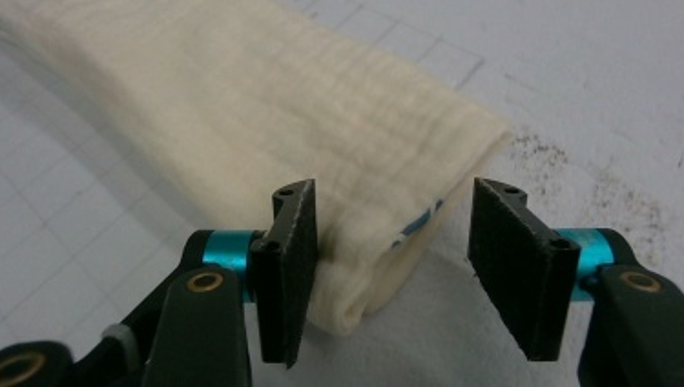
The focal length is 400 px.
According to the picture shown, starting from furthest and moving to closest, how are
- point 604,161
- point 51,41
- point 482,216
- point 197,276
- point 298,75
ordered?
point 51,41
point 298,75
point 604,161
point 482,216
point 197,276

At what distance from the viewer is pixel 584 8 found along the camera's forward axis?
153mm

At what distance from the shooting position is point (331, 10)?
169mm

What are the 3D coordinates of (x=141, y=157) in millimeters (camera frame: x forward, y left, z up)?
(141, 70, 12)

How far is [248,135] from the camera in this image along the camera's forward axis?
12.8 cm

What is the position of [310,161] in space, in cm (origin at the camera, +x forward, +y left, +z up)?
(11.6, 0.9, 0.9)

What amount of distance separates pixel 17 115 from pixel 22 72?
0.087ft

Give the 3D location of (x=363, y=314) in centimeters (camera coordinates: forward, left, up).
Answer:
(10.5, -0.6, -3.2)

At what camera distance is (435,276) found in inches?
4.24

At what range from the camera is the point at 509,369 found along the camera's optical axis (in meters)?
0.094

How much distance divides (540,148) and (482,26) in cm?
6.0

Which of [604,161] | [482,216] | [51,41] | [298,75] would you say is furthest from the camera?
[51,41]

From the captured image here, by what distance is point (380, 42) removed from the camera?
155mm

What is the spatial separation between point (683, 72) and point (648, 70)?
0.011 m

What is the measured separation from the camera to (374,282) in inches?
3.98

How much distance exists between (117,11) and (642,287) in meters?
0.210

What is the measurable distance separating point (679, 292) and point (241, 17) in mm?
168

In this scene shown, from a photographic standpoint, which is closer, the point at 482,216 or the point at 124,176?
the point at 482,216

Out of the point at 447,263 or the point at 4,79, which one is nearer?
the point at 447,263

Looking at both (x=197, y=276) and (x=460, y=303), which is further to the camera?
(x=460, y=303)

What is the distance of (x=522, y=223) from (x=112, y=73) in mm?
156

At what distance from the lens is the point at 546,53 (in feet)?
0.470

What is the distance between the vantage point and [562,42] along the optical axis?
0.476ft
